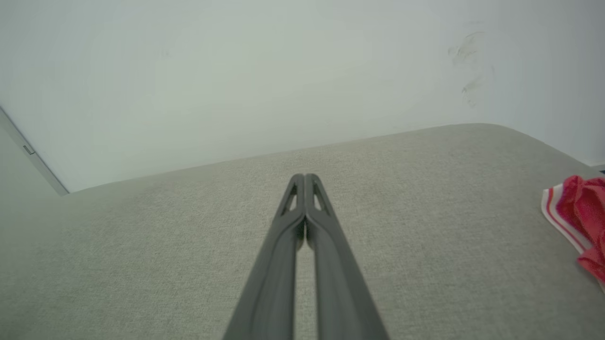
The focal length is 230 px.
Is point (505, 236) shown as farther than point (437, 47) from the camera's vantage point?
No

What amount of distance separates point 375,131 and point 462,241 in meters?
0.477

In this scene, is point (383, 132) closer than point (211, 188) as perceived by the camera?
No

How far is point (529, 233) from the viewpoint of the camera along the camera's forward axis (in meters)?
0.212

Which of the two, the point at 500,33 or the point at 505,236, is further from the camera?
the point at 500,33

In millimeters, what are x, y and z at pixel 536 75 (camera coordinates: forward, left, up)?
(563, -599, 230)

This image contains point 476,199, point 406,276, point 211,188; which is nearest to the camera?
point 406,276

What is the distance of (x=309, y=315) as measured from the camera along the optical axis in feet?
0.618

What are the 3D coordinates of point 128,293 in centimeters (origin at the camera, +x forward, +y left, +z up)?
(24.3, 18.7, -13.8)

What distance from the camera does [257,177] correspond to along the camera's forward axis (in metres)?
0.409

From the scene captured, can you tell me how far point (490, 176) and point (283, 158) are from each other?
0.334 meters

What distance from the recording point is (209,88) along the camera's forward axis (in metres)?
0.636

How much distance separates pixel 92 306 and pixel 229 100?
1.743ft

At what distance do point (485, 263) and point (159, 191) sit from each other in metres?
0.498

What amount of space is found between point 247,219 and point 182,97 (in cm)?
51.2

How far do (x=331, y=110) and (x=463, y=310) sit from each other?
1.778 ft

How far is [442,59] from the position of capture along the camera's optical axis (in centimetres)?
56.3

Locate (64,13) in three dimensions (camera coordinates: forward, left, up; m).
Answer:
(0.568, 0.620, 0.400)

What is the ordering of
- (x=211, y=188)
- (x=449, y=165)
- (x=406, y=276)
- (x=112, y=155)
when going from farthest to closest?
(x=112, y=155) → (x=211, y=188) → (x=449, y=165) → (x=406, y=276)

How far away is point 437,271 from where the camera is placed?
20.1 centimetres

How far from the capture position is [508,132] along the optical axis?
415 mm

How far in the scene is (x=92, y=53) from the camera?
61.2 cm

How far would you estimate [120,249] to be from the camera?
0.306 m
